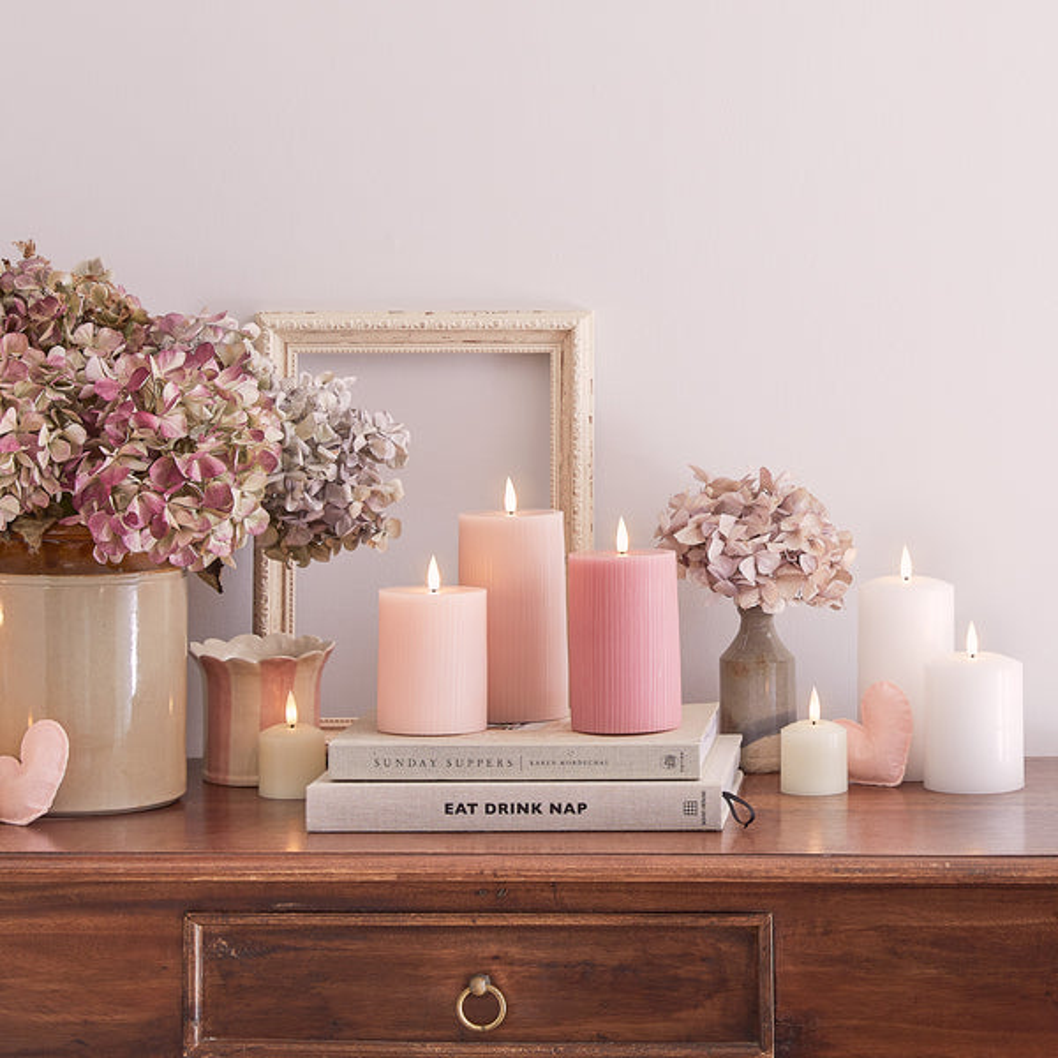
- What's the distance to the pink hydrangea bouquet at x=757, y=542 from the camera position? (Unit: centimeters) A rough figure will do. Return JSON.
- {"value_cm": 158}
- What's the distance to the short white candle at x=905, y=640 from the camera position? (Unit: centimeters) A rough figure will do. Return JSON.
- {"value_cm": 161}
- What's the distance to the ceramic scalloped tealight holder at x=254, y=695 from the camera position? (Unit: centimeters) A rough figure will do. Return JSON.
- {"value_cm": 158}
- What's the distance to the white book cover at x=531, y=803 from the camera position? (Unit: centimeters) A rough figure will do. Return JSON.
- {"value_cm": 143}
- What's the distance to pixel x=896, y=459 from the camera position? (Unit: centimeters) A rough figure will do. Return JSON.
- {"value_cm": 170}
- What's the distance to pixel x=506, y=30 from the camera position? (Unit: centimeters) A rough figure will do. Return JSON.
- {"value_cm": 170}
